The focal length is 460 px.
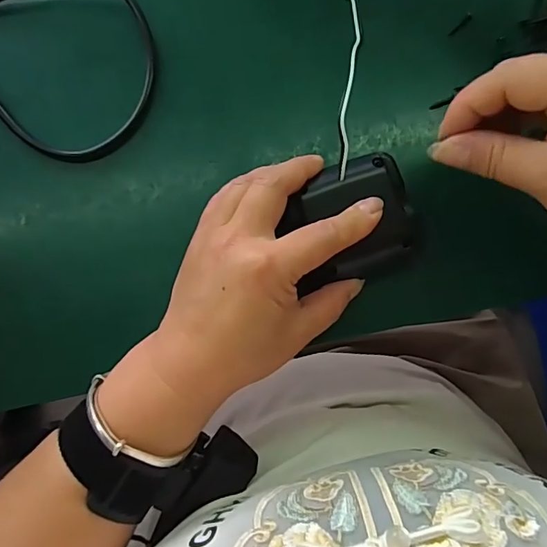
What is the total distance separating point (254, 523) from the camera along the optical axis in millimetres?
217

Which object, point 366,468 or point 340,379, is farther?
point 340,379

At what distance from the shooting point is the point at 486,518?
0.663ft

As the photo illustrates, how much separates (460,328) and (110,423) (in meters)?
0.349

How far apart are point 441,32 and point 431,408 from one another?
275 mm

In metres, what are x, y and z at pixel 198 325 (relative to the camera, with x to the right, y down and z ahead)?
(-0.037, 0.025, 0.224)

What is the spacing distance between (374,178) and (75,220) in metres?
0.182

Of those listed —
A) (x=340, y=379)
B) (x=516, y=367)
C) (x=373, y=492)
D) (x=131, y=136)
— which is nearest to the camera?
(x=373, y=492)

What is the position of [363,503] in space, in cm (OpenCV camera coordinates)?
(4.1, 10.6, 22.0)

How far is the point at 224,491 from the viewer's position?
0.254 meters

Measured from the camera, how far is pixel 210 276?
0.753ft

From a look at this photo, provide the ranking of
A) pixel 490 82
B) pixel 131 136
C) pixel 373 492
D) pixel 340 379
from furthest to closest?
pixel 340 379 > pixel 131 136 > pixel 373 492 > pixel 490 82

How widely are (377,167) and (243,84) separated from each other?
0.339 ft

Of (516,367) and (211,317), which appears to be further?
(516,367)

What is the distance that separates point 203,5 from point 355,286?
0.207m

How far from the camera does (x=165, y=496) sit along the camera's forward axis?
24.6 cm

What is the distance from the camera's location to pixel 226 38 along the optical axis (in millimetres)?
293

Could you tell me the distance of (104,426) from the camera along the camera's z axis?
221 millimetres

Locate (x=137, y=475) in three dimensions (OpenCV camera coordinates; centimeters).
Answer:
(-6.6, 9.6, 22.4)

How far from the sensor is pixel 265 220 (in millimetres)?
238

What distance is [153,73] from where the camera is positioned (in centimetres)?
28.9

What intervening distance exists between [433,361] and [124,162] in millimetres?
320

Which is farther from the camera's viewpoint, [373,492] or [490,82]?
[373,492]
